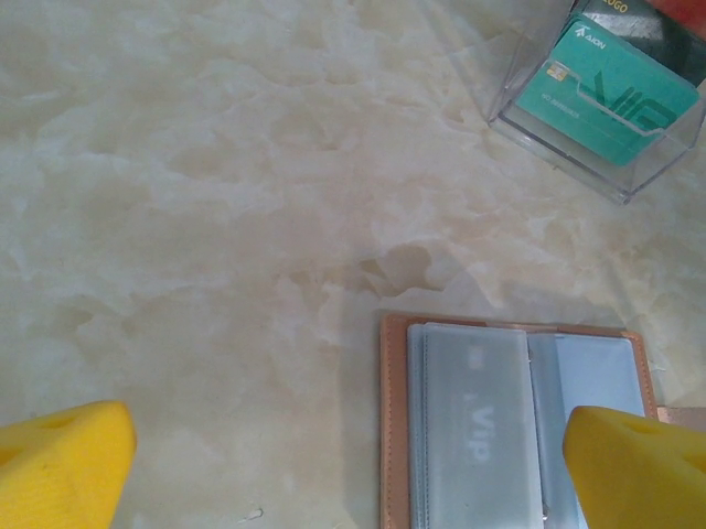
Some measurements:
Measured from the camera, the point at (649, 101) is 25.0 cm away.
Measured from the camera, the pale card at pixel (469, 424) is 19.8 cm away.
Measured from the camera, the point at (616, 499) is 7.8 cm away.
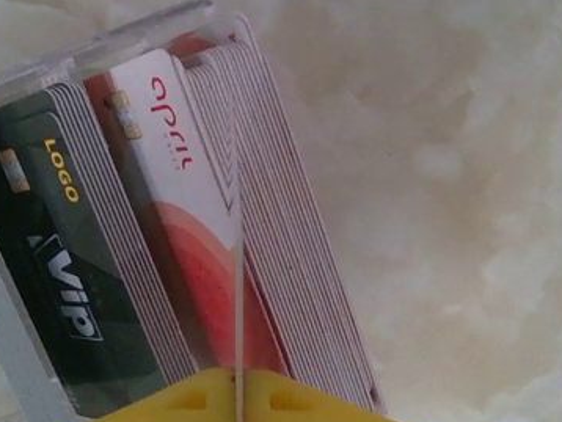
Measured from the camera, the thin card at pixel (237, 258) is 12.4 cm away.
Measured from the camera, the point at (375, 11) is 20.1 cm away.
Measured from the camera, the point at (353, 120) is 20.7 cm away.
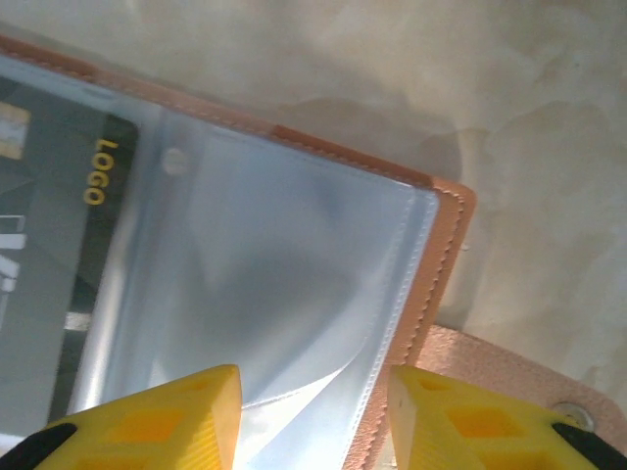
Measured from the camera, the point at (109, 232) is 9.1 cm away.
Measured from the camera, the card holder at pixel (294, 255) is 9.8 cm away.
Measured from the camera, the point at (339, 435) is 11.8 cm away.
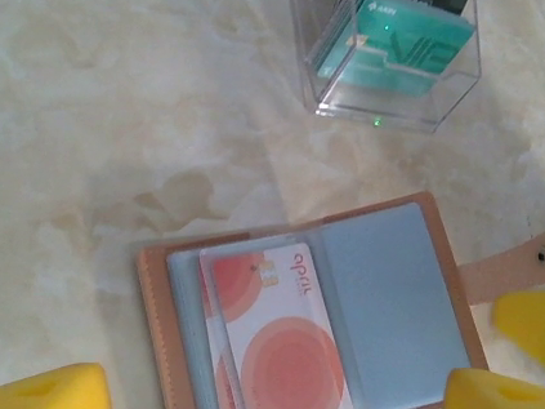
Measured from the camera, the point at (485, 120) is 38.3 cm away.
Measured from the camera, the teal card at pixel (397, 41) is 29.3 cm away.
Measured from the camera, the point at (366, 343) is 24.8 cm away.
